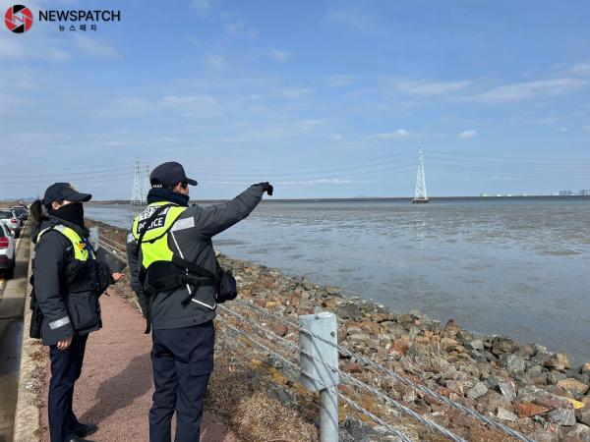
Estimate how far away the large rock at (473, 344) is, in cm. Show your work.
Opposite edges: (465, 344), (482, 340)
Actual size ≈ 34.9 cm
Size in the image = √((482 − 465)² + (344 − 340)²) = 17 px
Focal length ≈ 470 px
Distance from the camera = focal length × actual size ÷ size in the image = 470 × 34.9 ÷ 17 = 964.9 cm
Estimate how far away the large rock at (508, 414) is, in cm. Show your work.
Opposite edges: (496, 412), (517, 418)
Actual size ≈ 28.4 cm
Size in the image = √((517 − 496)² + (418 − 412)²) = 22 px
Distance from the camera = focal length × actual size ÷ size in the image = 470 × 28.4 ÷ 22 = 606.7 cm
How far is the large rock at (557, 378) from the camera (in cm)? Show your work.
Opposite edges: (546, 377), (566, 377)
Actual size ≈ 33.5 cm
Size in the image = 566 − 546 = 20 px
Distance from the camera = focal length × actual size ÷ size in the image = 470 × 33.5 ÷ 20 = 787.2 cm
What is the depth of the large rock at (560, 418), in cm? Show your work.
Opposite edges: (548, 416), (575, 416)
Actual size ≈ 34.7 cm
Size in the image = 575 − 548 = 27 px
Distance from the camera = focal length × actual size ÷ size in the image = 470 × 34.7 ÷ 27 = 604.0 cm
